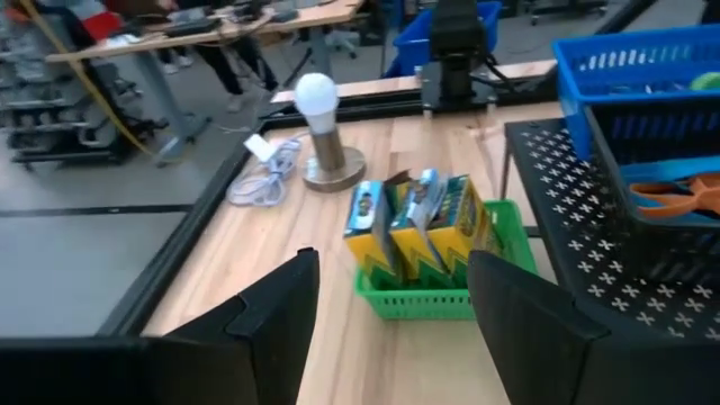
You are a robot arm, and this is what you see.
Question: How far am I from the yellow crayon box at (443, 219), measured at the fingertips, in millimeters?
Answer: The distance separating the yellow crayon box at (443, 219) from the fingertips is 201 mm.

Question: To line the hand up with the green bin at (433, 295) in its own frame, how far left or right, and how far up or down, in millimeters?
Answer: Aligning the claw with the green bin at (433, 295) in the end effector's frame takes 48 mm to the right and 118 mm down.

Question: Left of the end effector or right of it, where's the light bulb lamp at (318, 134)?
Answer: In the photo, the light bulb lamp at (318, 134) is found to the left of the gripper.

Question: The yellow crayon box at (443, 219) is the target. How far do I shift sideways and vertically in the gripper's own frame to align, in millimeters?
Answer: The sideways and vertical offset from the gripper's axis to the yellow crayon box at (443, 219) is 56 mm to the right and 59 mm down.

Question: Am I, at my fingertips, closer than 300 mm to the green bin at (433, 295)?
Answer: Yep.

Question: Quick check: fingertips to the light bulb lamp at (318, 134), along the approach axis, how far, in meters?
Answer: Along the tool axis, the light bulb lamp at (318, 134) sits beyond the tool tip by 0.407 m.

